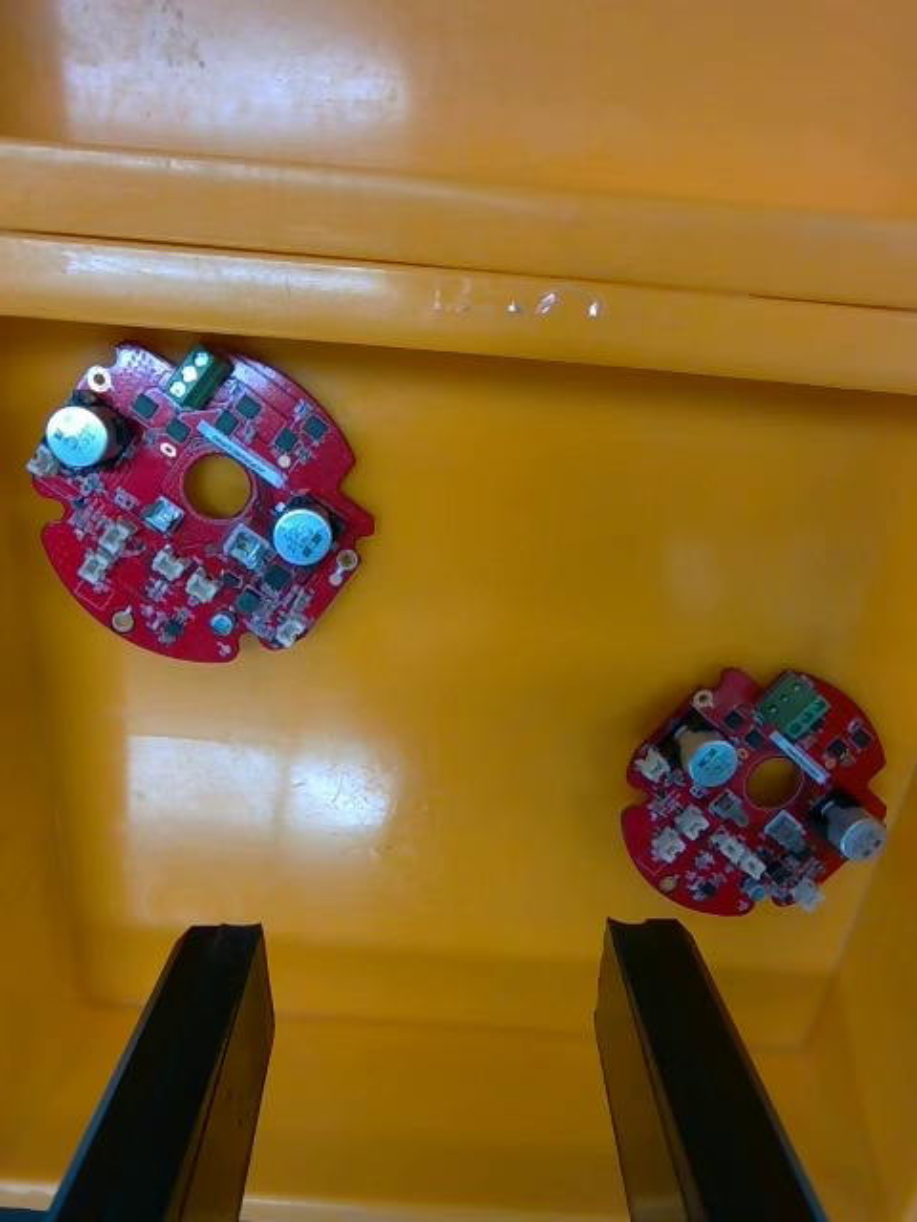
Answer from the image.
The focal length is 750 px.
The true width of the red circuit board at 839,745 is 89 millimeters.
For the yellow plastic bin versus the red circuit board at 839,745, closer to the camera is the yellow plastic bin.
